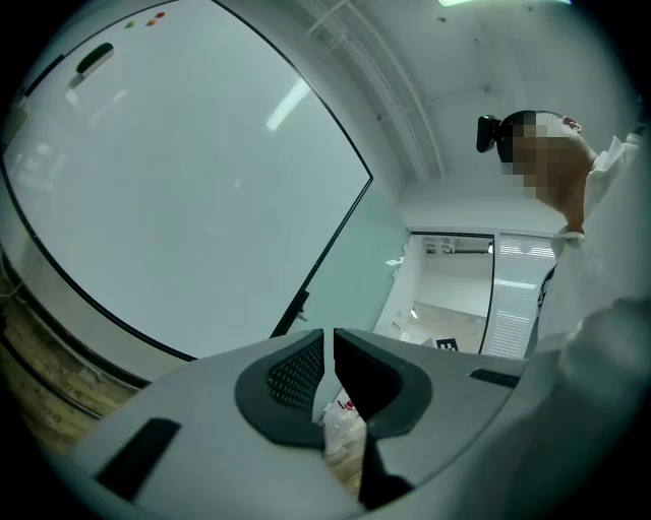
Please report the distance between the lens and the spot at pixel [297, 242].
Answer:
~44.8 cm
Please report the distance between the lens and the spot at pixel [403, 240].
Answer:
~153.9 cm
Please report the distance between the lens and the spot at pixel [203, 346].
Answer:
~29.5 cm
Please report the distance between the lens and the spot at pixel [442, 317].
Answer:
~299.1 cm
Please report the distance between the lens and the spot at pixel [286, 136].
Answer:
~37.6 cm
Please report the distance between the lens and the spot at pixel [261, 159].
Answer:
~34.7 cm
